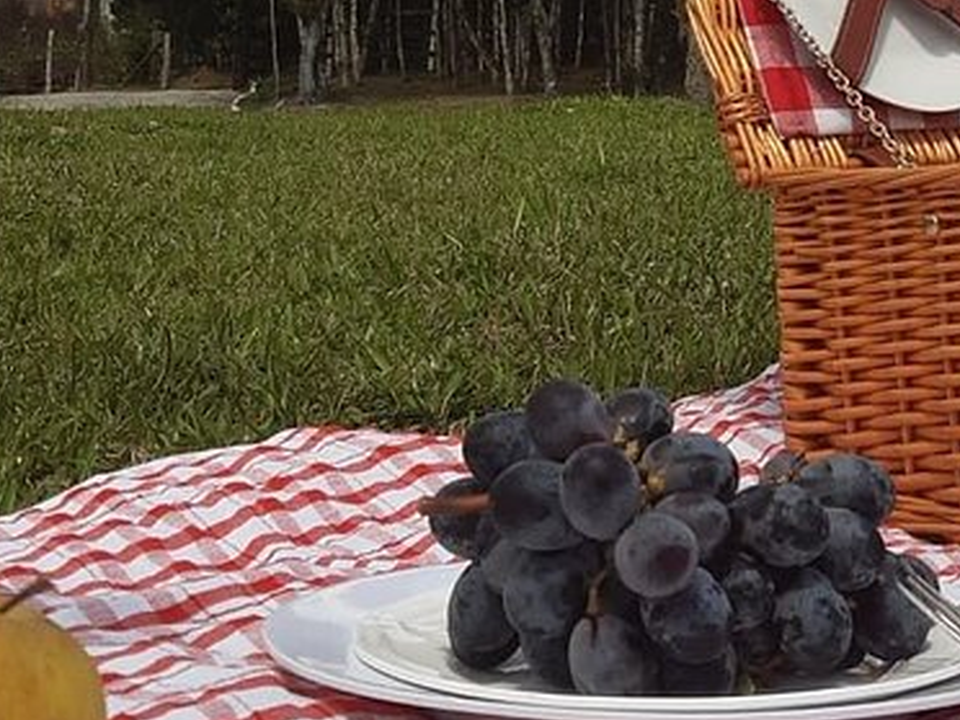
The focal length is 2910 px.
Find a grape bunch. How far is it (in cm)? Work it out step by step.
Location: (661, 553)
Edges: (429, 509), (925, 615)
Size in pixels = sqrt((925 - 429)^2 + (615 - 509)^2) = 507 px
Real size ≈ 16.7 cm
Depth = focal length * real size / size in pixels = 2910 * 16.7 / 507 = 95.9 cm
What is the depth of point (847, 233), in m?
1.429
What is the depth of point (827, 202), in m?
1.441
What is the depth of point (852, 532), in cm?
96.3
